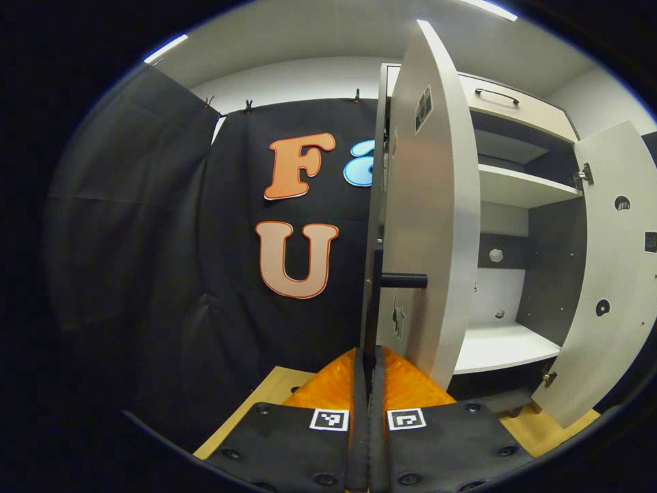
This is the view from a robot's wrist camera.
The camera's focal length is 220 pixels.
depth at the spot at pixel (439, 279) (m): 0.102
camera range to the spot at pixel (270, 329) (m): 0.756
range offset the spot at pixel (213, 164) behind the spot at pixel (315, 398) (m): 0.685
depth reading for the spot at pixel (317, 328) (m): 0.738
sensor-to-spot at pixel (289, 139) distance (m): 0.726
